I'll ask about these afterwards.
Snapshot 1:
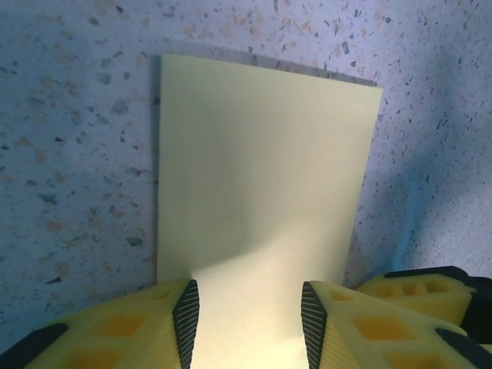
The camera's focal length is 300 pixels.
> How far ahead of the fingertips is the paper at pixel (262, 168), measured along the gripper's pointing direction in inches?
0.9 inches forward.
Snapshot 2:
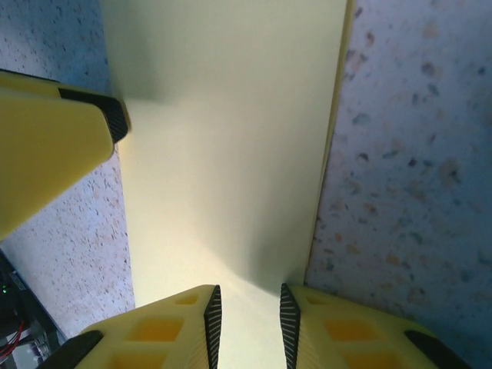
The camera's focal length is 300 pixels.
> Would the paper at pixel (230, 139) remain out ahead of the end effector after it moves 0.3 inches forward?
yes
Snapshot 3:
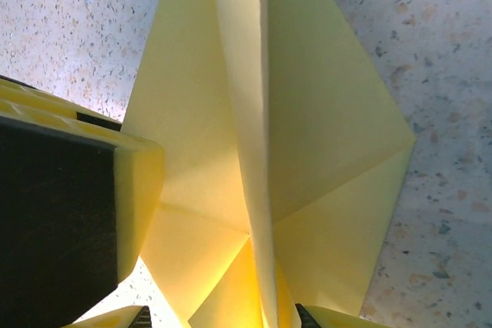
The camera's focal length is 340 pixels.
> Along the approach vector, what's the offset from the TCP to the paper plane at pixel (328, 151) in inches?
Approximately 1.1 inches.
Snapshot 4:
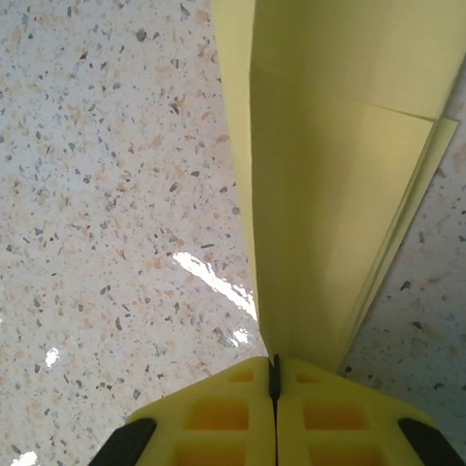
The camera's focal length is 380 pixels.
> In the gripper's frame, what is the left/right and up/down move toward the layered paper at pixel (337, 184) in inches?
I'd say 0.6 inches right and 1.7 inches up.
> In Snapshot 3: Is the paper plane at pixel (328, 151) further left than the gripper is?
no
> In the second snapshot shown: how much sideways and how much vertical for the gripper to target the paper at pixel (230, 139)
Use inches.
Move 0.2 inches left and 1.8 inches up to align with the paper at pixel (230, 139).
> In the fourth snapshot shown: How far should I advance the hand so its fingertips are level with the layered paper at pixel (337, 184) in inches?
The layered paper at pixel (337, 184) is 0.6 inches ahead.
